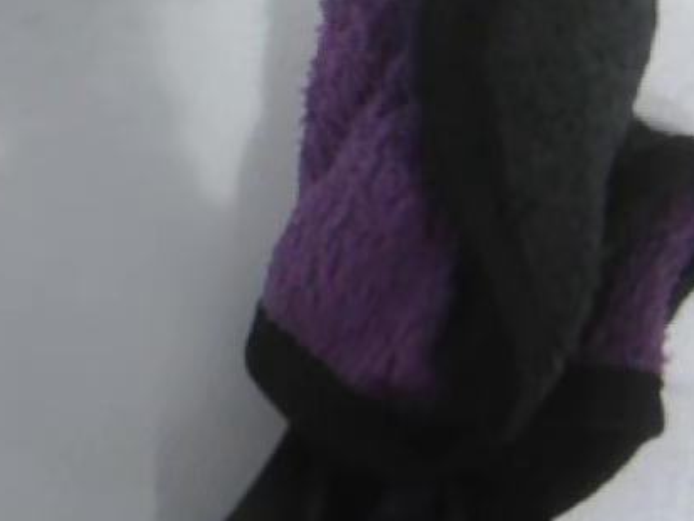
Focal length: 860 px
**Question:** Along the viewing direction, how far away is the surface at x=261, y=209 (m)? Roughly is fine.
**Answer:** 0.13 metres

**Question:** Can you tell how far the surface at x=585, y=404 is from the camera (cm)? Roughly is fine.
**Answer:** 11 centimetres

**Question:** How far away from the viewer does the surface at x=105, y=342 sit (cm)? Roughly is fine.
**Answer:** 14 centimetres

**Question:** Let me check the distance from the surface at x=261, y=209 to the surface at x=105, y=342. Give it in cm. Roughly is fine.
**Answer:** 3 centimetres

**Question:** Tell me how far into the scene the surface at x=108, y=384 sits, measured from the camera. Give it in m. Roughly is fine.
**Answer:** 0.14 metres

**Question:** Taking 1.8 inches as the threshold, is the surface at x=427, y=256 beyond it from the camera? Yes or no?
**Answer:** yes

